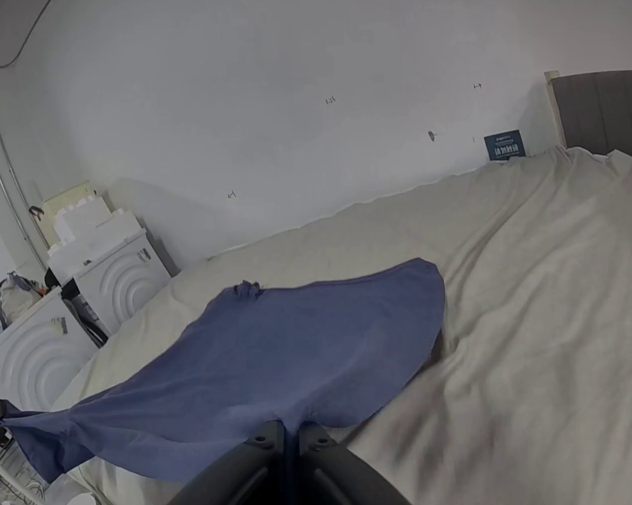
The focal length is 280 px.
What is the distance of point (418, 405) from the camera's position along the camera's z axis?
0.853 feet

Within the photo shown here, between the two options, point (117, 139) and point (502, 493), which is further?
point (117, 139)

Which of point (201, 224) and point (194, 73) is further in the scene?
point (201, 224)

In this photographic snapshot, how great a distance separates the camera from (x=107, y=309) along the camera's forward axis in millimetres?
1104

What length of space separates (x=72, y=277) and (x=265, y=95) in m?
1.21

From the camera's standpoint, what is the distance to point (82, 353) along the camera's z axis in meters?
0.91

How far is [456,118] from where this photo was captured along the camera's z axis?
1018 mm

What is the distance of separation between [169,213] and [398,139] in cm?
129.4

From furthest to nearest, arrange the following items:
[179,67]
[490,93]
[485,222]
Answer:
[179,67]
[490,93]
[485,222]

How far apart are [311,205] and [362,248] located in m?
0.67

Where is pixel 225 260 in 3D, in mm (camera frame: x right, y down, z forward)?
(-388, 30, 1179)

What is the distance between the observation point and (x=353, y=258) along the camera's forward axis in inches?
25.96

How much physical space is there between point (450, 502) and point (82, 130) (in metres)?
2.37

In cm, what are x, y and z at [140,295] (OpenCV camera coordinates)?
(-94.1, 20.2, 131.2)

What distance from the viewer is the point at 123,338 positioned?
866mm

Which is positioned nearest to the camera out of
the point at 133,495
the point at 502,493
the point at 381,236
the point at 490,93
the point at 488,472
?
the point at 502,493

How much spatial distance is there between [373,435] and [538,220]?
1.691 ft

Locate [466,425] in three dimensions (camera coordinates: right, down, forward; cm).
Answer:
(15.1, 16.0, 21.4)

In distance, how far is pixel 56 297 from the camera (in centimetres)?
87.8

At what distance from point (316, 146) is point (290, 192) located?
0.25m

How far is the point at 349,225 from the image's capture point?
3.006 ft

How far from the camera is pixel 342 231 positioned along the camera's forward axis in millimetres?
891

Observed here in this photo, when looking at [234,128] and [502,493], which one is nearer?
[502,493]
